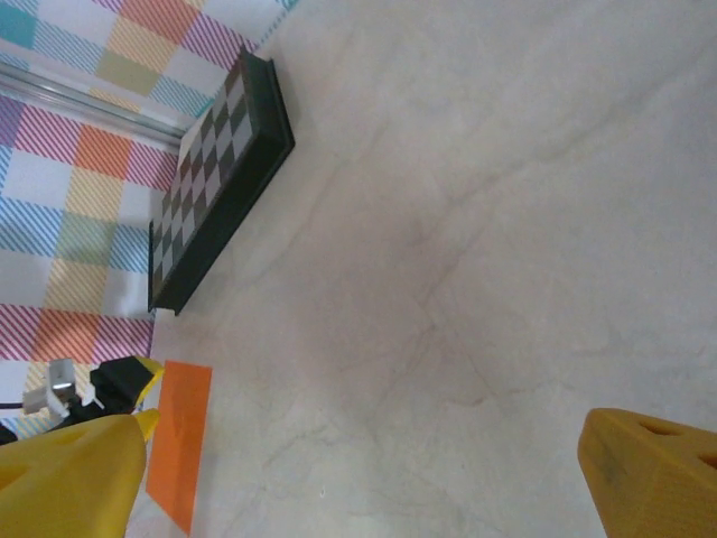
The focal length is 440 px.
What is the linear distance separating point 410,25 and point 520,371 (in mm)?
286

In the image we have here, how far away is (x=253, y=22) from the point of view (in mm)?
616

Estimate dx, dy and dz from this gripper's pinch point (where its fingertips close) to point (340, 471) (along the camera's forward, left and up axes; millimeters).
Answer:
(229, 11, -112)

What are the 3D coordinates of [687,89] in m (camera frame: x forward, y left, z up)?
(0.193, -0.148, 0.080)

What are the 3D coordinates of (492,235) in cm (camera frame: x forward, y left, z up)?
(25.8, -8.1, 2.0)

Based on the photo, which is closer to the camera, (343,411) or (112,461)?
(112,461)

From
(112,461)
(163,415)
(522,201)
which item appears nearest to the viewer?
(112,461)

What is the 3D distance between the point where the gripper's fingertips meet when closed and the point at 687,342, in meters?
0.157

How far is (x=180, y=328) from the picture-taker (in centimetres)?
64.9

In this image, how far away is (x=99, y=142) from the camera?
831 millimetres

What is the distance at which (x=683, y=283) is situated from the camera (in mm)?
181

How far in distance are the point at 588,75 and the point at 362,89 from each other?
0.210 metres

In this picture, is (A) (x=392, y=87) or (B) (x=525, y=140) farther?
(A) (x=392, y=87)

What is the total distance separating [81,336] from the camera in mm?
756

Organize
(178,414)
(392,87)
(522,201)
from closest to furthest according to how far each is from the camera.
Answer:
1. (522,201)
2. (392,87)
3. (178,414)

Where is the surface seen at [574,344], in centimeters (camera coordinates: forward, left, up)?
(21.0, -10.6, -3.6)

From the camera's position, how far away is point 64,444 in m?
0.078

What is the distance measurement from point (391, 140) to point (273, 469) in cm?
29.9

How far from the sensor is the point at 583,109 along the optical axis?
0.751 ft

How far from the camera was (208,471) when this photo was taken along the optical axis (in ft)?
1.605

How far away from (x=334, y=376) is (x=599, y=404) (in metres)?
0.198

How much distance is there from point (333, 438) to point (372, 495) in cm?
5.5

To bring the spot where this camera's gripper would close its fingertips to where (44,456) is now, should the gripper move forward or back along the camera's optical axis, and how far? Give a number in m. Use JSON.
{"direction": "back", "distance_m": 0.019}

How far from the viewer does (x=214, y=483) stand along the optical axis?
18.57 inches

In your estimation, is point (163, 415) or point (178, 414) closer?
point (178, 414)

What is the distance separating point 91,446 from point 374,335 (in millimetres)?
250

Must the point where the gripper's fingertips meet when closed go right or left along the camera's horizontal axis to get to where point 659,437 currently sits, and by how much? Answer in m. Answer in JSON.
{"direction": "right", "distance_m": 0.051}
